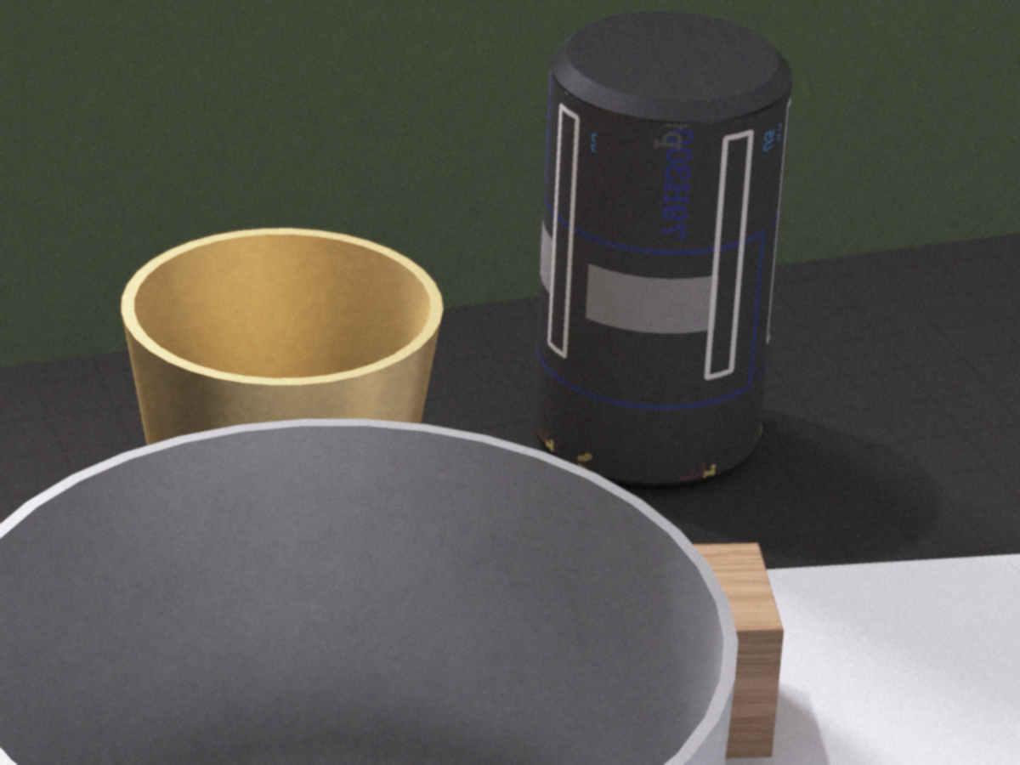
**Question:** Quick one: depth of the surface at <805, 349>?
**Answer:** Its depth is about 39.8 inches.

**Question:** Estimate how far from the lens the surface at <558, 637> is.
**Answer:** About 31.0 inches from the camera.

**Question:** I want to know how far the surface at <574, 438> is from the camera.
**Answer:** Its depth is about 36.8 inches.

